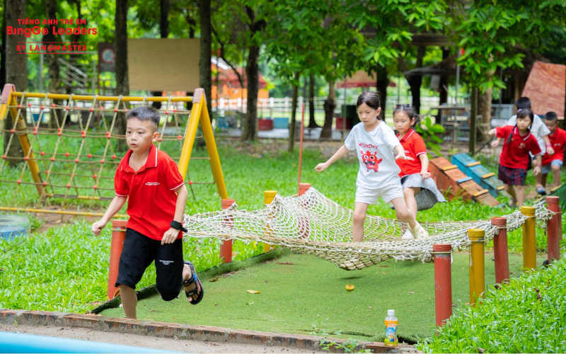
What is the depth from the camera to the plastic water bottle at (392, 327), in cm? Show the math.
Edge pixels: (391, 309), (391, 346)
True span across the view ≈ 18.0 cm
Span in pixels = 346 - 309 = 37 px
Focal length ≈ 1150 px
Depth = focal length × true span / span in pixels = 1150 × 18.0 / 37 = 559.5 cm
